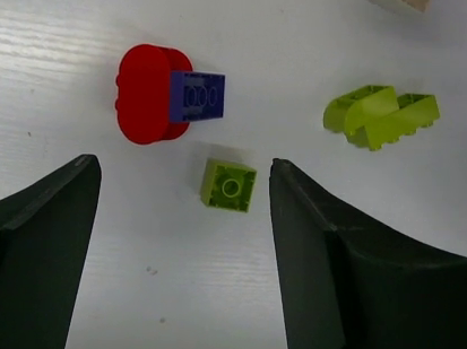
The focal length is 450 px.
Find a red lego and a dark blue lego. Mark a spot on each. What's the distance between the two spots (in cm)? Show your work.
Red lego: pixel (147, 67), depth ≈ 27.6 cm
Dark blue lego: pixel (195, 93), depth ≈ 28.4 cm
Difference in the image plane ≈ 3.3 cm
Depth difference = 28.4 - 27.6 = 0.8 cm
Distance = √(difference in the image plane² + depth difference²) = √(3.3² + 0.8²) = 3.4 cm
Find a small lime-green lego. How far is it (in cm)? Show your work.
Location: (227, 183)
Opposite edges: (203, 181), (251, 190)
Apparent size = √((251 - 203)² + (190 - 181)²) = 49 px
True size ≈ 3.6 cm
Distance = focal length · true size / apparent size = 450 · 3.6 / 49 = 33.1 cm
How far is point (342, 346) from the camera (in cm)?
6.9
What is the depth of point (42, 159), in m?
0.303
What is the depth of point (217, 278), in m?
0.340
